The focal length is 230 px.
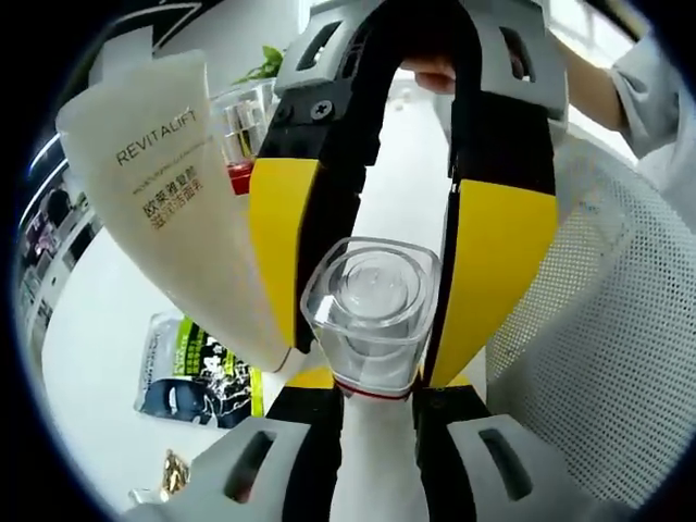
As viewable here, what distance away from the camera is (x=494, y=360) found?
15.2 cm

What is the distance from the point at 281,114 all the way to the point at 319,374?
0.326 ft

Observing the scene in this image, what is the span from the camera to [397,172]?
1.176 ft

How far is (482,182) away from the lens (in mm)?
36

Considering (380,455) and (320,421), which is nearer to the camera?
(320,421)

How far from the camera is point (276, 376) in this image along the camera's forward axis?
14.5 cm

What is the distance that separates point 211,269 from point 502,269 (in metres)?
0.082

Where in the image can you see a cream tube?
(174, 185)

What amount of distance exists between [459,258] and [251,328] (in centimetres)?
8.9

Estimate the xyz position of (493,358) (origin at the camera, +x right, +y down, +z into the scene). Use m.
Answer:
(0.096, 0.071, 0.153)

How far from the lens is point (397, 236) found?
0.803ft

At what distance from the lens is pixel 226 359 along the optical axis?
149mm

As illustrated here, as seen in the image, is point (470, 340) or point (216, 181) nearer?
point (470, 340)

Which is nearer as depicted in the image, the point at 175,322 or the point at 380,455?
the point at 380,455

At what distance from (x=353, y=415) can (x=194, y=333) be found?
16.0cm

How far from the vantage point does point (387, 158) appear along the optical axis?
0.404 metres

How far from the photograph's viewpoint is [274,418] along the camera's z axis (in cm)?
6.0

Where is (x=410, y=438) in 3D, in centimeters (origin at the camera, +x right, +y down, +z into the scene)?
(2.6, 10.9, 11.7)
